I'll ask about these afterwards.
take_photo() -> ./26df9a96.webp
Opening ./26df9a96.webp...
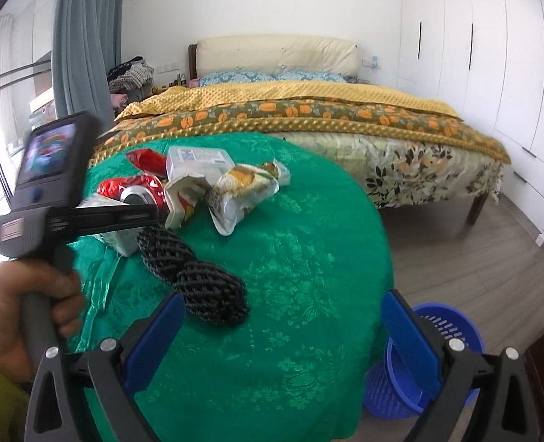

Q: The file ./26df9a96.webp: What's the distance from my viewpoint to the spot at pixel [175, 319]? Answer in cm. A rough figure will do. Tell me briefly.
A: It's about 10 centimeters away.
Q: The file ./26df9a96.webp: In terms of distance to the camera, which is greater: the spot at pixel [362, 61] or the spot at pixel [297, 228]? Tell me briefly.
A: Farther: the spot at pixel [362, 61]
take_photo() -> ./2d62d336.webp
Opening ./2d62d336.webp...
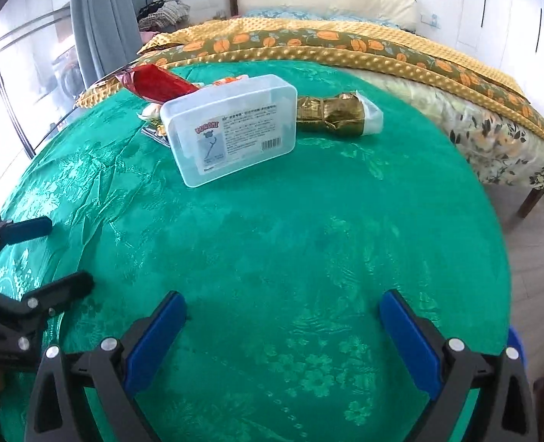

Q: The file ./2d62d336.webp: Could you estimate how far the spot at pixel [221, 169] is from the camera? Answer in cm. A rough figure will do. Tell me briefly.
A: I'd say 16 centimeters.
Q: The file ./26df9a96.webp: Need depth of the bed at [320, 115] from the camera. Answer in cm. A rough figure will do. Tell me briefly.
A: Estimated at 62 centimeters.
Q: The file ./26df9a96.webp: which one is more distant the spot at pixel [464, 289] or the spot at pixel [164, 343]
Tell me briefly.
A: The spot at pixel [464, 289] is farther.
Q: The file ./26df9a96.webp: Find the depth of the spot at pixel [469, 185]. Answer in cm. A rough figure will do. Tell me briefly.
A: I'd estimate 76 centimeters.
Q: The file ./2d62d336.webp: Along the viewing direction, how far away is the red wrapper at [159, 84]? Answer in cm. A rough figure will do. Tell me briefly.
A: Around 19 centimeters.
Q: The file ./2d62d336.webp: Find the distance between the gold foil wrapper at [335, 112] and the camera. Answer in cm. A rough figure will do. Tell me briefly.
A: Somewhere near 19 centimeters.
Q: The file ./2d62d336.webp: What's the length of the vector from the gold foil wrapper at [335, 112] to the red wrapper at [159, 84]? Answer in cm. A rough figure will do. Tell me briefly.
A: That's roughly 18 centimeters.
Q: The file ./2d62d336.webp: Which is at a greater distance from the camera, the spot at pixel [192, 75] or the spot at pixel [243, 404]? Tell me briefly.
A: The spot at pixel [192, 75].
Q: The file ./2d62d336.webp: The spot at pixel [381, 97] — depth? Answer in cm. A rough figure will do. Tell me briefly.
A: Somewhere near 27 centimeters.
